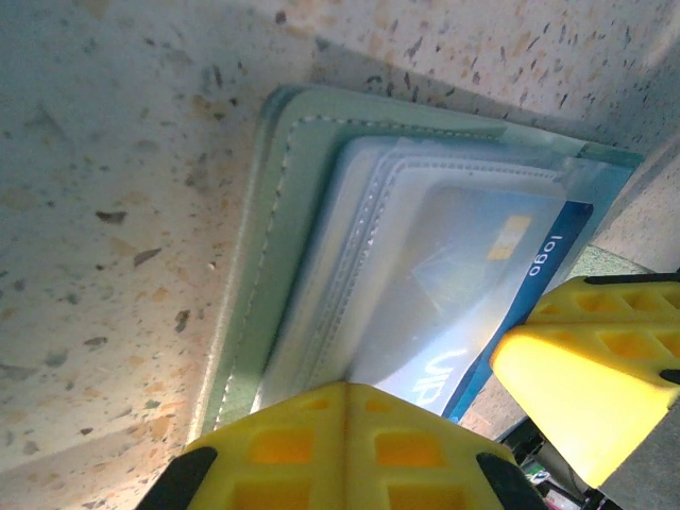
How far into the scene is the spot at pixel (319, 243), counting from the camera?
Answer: approx. 6.6 centimetres
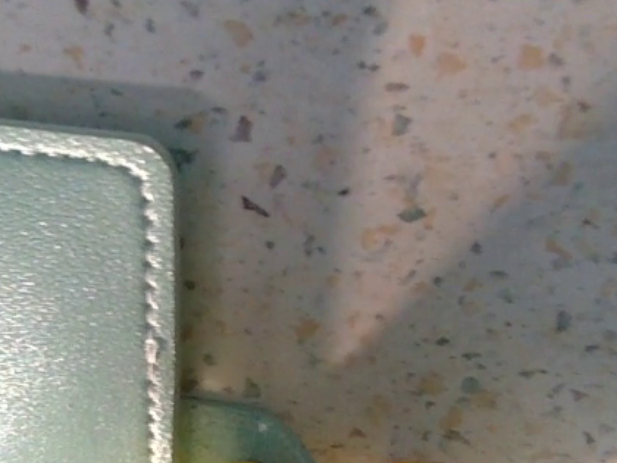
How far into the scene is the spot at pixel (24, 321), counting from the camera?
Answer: approx. 8.6 centimetres
